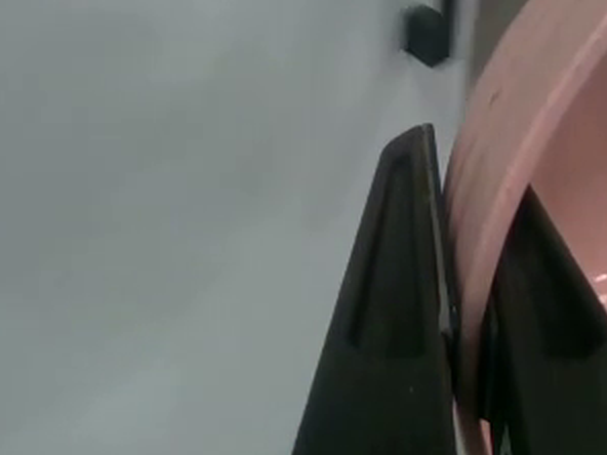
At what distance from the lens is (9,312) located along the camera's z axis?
0.817 ft

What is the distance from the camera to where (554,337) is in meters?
0.076

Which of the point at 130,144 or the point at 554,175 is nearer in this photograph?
the point at 554,175

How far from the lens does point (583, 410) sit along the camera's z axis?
0.067m

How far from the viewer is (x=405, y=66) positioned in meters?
0.295

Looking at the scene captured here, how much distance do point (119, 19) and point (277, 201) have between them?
0.126 metres

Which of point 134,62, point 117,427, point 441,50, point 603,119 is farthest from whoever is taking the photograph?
point 117,427

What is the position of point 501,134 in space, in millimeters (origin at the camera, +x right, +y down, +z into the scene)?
(24, -12, 81)

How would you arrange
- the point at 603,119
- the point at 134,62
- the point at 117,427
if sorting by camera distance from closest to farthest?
the point at 603,119 < the point at 134,62 < the point at 117,427

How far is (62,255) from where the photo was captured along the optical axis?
245 mm

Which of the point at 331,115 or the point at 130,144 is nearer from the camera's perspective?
the point at 130,144

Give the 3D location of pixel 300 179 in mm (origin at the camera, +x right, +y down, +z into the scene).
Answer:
(-1, -22, 304)

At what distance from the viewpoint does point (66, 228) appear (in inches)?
9.38

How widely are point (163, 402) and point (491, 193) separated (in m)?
0.313

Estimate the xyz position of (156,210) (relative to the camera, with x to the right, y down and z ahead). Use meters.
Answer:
(-0.053, -0.007, 0.259)

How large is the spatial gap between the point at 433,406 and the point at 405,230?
2.8cm

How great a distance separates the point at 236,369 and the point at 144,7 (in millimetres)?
240

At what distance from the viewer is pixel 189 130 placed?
0.242 meters

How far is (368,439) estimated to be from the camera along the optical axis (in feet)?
0.221

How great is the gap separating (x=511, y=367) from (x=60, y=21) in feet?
0.520

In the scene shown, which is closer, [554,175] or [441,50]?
[554,175]

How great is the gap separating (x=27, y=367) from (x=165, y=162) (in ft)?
0.324

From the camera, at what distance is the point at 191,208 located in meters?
0.271
